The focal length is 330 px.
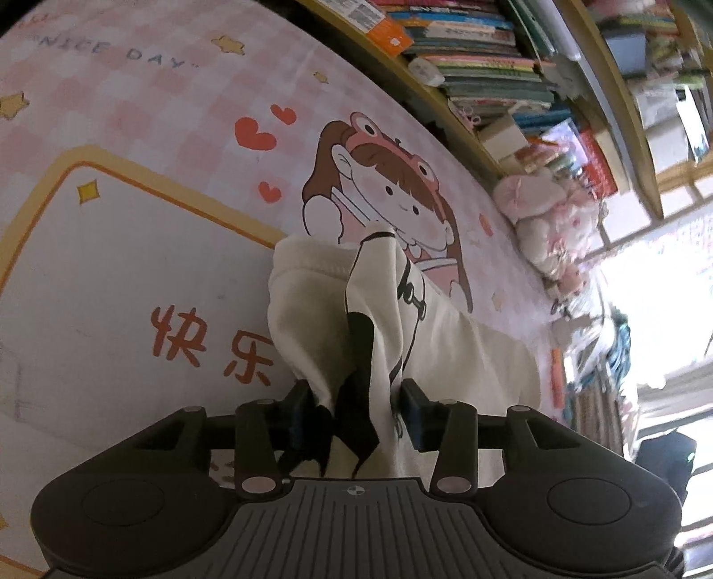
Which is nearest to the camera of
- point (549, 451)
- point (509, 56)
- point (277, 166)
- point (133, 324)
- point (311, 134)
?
point (549, 451)

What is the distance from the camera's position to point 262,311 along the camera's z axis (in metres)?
0.167

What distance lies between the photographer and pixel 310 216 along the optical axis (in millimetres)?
214

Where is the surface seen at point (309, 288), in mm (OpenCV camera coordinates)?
(-22, -7, 148)

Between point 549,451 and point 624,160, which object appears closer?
point 549,451

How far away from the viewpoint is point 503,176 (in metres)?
0.518

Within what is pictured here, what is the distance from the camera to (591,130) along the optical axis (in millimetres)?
462

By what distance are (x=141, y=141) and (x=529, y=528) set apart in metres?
0.225

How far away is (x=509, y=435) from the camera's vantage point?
8.0 cm

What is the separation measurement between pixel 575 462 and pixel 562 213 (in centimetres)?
55.1

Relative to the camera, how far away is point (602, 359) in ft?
1.826

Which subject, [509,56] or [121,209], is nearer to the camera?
[121,209]

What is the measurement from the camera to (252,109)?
0.210 meters

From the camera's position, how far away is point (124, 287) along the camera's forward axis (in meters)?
0.120

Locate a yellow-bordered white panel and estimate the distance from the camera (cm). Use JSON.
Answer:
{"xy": [111, 260], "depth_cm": 11.9}

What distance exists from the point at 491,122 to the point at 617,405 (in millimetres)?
577

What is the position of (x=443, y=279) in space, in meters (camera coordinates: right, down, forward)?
(0.080, -0.024, 0.306)

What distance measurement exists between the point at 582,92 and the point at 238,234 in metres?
0.746
